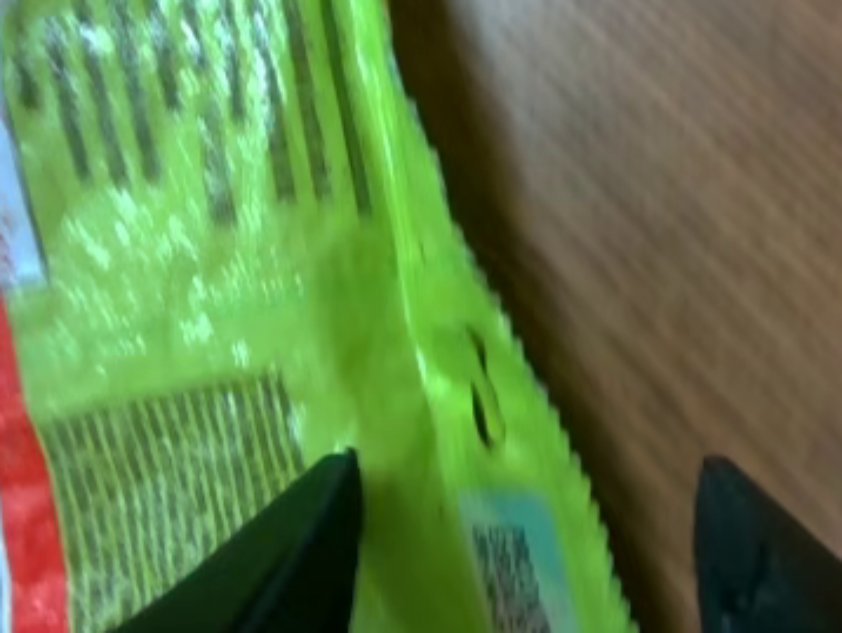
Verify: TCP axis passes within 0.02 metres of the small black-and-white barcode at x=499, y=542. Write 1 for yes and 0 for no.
1
